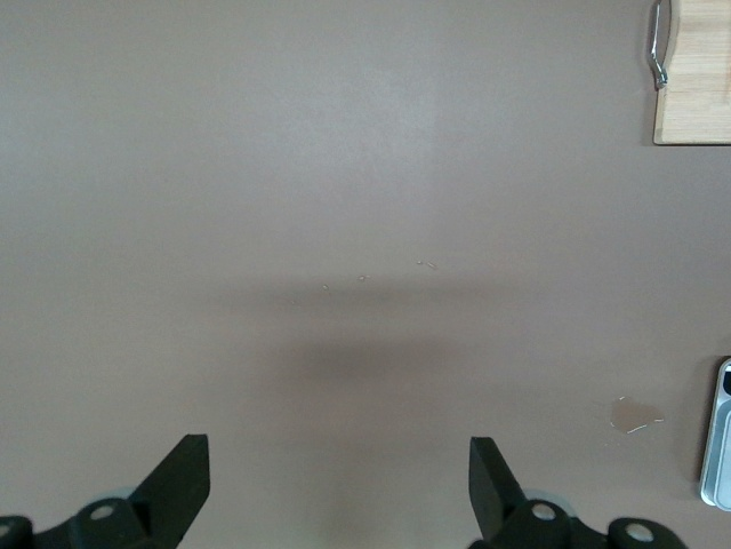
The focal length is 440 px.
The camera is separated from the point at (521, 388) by 56.6 cm.
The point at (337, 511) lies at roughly 60.5 cm from the camera.
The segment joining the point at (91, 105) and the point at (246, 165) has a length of 18.9 cm.
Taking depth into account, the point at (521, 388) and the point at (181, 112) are 53.2 cm apart.
